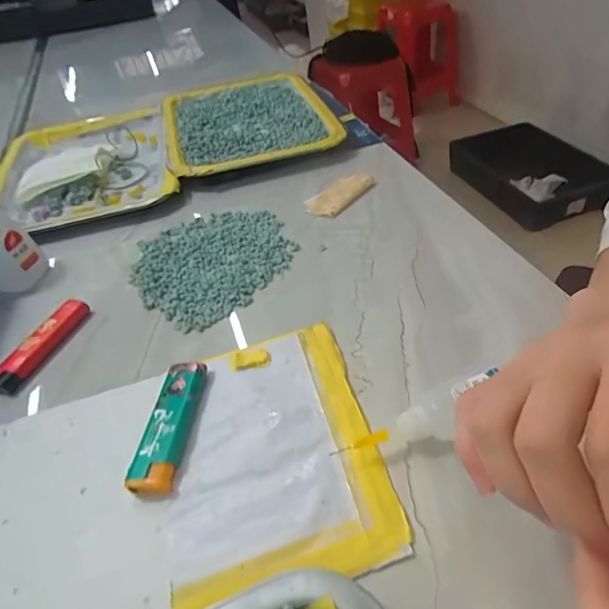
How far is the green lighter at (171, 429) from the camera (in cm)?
25.1
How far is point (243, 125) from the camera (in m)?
0.524
